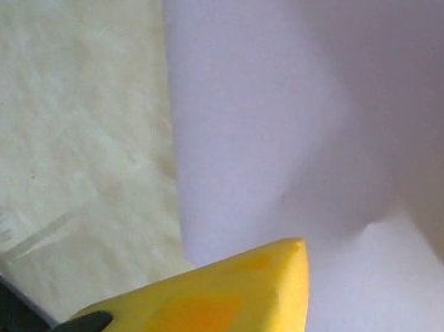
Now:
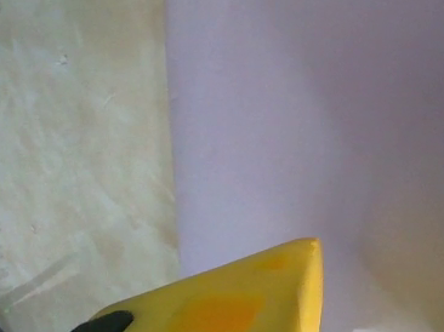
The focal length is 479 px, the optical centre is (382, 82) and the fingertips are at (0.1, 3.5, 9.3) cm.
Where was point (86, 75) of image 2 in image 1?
[80, 8]
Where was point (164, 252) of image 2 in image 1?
[163, 184]
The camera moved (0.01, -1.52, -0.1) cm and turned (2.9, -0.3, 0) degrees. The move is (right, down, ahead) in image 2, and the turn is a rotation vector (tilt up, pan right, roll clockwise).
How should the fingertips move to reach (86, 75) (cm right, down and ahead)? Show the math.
In image 1: (80, 8)
Lens distortion: small
Without the rotation = (80, 8) rotated by (-2.9, 0.3, 0) degrees = (85, 33)
Disparity in y = 33 - 75 = -42 px
Pixels from centre = 33 - 82 = -49 px
Depth = (focal length × move down - pixels from centre × move ahead) / disparity = (479 × (-1.52) - (-49) × (-0.1)) / (-42) = (-728.08 - 4.9) / (-42) = -732.98 / (-42) = 17.5 cm
Right of the camera = (x - centre x) × depth / focal length = (86 - 382) × 17.5 / 479 = -10.8 cm
Down from the camera = (y - centre y) × depth / focal length = (75 - 82) × 17.5 / 479 = -0.3 cm
From the fingertips = (right, down, depth) - fingertips = (-10.8, -0.3, 17.5) - (0.1, 3.5, 9.3) = (-10.9, -3.8, 8.2) cm
If I closed now, would that point be between the fingertips? no
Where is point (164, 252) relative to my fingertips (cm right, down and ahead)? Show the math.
In image 1: (163, 184)
Lens distortion: small
Without the rotation = (163, 184) rotated by (-2.9, 0.3, 0) degrees = (163, 209)
Disparity in y = 209 - 252 = -43 px
Pixels from centre = 209 - 82 = 127 px
Depth = (focal length × move down - pixels from centre × move ahead) / disparity = (479 × (-1.52) - 127 × (-0.1)) / (-43) = (-728.08 - (-12.7)) / (-43) = -715.38 / (-43) = 16.6 cm
Right of the camera = (x - centre x) × depth / focal length = (164 - 382) × 16.6 / 479 = -7.6 cm
Down from the camera = (y - centre y) × depth / focal length = (252 - 82) × 16.6 / 479 = 5.9 cm
From the fingertips = (right, down, depth) - fingertips = (-7.6, 5.9, 16.6) - (0.1, 3.5, 9.3) = (-7.7, 2.4, 7.3) cm
If I closed now, would that point be between the fingertips? no
